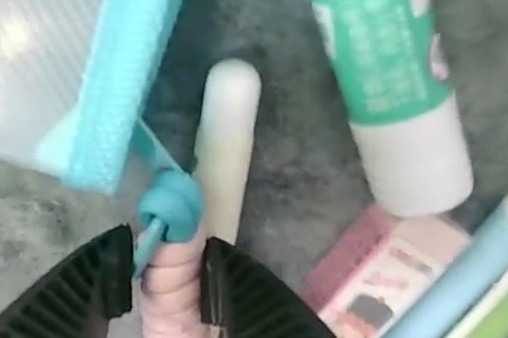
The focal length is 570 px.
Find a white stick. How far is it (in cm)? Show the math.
Pixel: (228, 138)
Endpoints: (209, 235), (238, 59)
Apparent size = √((238 - 209)² + (235 - 59)²) = 178 px
Physical size ≈ 3.7 cm
Depth = focal length × physical size / apparent size = 570 × 3.7 / 178 = 11.8 cm
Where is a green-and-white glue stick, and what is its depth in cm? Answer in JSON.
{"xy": [374, 25], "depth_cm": 10.1}
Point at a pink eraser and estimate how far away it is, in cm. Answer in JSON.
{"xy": [380, 282], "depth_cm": 12.3}
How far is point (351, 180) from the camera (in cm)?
12.9
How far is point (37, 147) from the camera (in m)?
0.127
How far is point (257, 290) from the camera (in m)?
0.109
